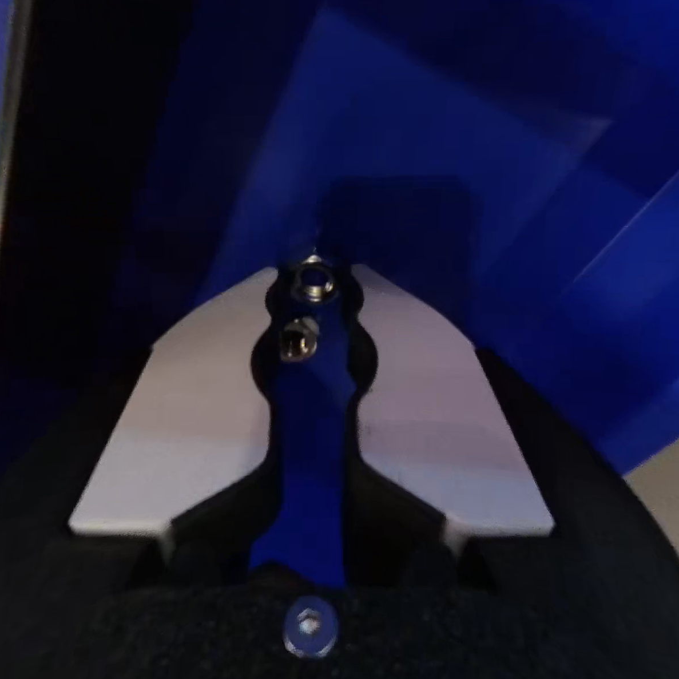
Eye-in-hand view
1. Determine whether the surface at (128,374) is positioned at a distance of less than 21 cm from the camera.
Yep
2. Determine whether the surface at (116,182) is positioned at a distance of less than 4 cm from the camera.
Nope
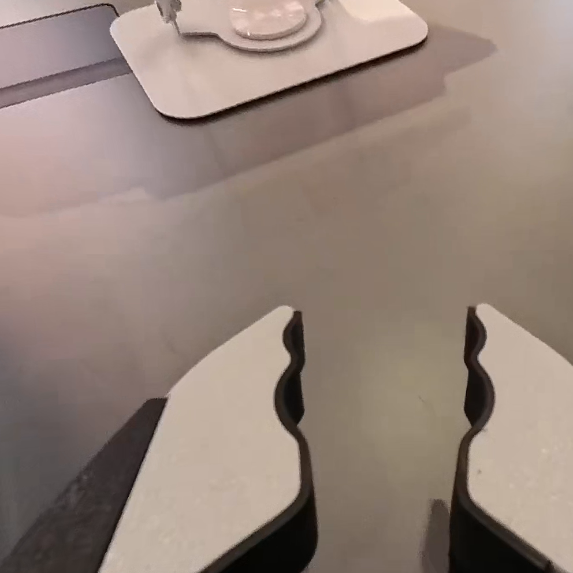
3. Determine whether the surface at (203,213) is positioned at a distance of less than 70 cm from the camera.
Yep
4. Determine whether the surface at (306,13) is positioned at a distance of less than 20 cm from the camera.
Nope
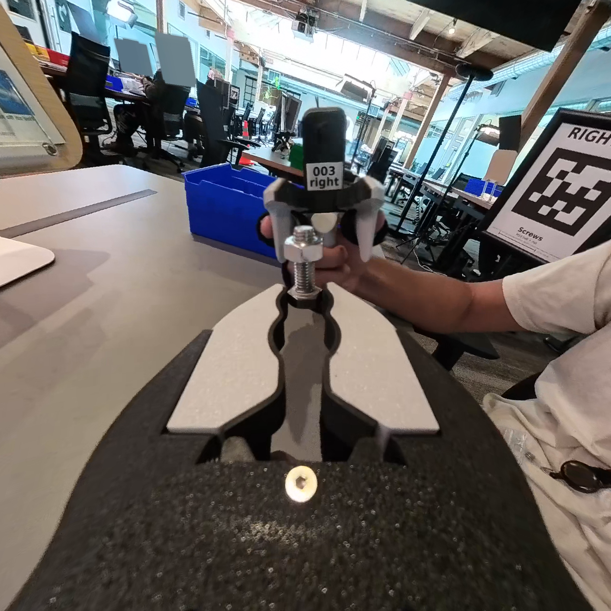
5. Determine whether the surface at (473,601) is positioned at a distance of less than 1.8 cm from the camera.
Nope
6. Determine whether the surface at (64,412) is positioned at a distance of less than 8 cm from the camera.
Nope
